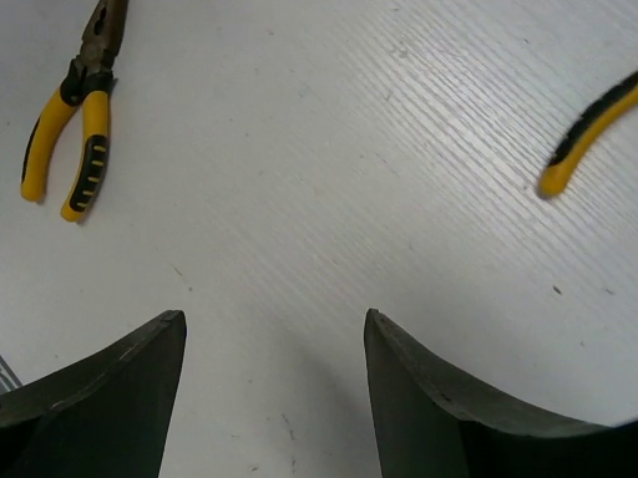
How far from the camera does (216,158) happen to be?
28.9 cm

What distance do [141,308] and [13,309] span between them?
0.374ft

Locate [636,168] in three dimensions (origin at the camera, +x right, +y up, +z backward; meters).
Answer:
(0.142, 0.031, -0.226)

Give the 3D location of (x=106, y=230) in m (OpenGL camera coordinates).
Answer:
(-0.139, 0.005, -0.313)

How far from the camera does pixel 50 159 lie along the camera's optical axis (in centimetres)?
32.6

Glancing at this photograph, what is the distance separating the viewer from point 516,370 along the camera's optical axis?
0.791ft

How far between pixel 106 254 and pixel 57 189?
0.06 meters

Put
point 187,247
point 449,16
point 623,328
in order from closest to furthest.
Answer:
point 623,328, point 449,16, point 187,247

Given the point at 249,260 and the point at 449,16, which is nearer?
the point at 449,16

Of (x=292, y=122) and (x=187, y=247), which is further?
(x=187, y=247)

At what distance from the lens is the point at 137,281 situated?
12.07 inches

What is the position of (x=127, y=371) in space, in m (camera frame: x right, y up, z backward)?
(-0.039, -0.027, -0.097)

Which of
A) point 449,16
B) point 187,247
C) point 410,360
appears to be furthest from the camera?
point 187,247

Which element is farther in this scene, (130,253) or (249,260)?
(130,253)

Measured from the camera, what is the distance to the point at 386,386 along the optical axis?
0.378ft

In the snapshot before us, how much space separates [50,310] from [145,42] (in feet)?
0.63

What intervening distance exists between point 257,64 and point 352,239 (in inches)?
4.46

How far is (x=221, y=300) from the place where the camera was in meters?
0.29

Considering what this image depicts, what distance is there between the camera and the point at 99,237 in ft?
1.03

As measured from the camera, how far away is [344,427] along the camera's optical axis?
0.27 metres

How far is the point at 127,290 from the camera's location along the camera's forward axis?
0.31m

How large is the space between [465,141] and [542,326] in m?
0.10

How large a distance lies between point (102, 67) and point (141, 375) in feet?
0.84
